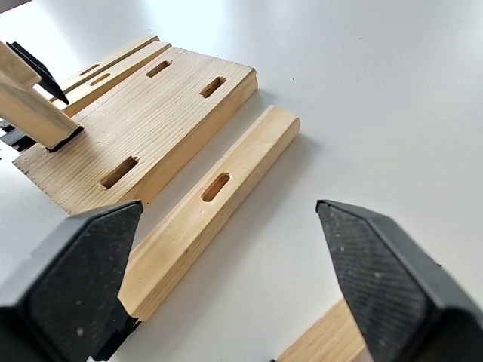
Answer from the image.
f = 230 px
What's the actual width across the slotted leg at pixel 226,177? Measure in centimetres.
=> About 3.7 centimetres
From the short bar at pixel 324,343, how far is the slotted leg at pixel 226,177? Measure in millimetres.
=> About 127 millimetres
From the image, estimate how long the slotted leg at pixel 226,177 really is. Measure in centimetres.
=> About 19.8 centimetres
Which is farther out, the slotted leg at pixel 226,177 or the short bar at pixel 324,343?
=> The slotted leg
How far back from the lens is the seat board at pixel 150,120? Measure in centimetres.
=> About 22.4 centimetres
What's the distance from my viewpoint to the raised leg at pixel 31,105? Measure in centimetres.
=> About 19.6 centimetres
